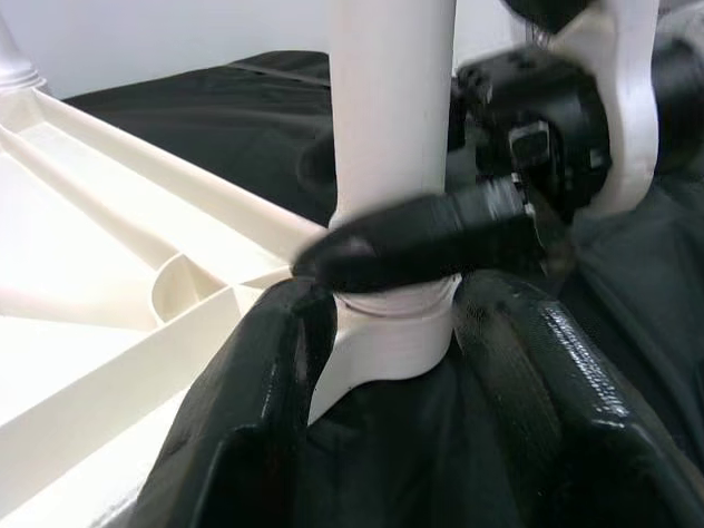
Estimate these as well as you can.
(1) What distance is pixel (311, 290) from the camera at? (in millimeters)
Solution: 96 mm.
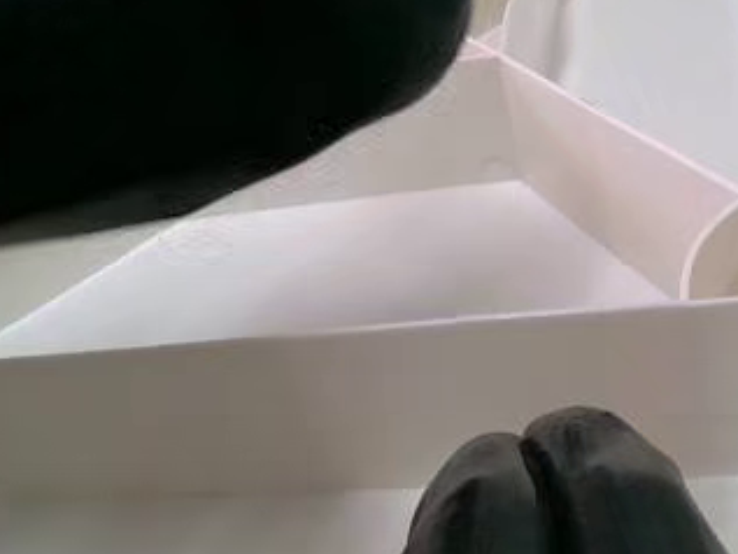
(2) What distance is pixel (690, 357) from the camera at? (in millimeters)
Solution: 114 mm.
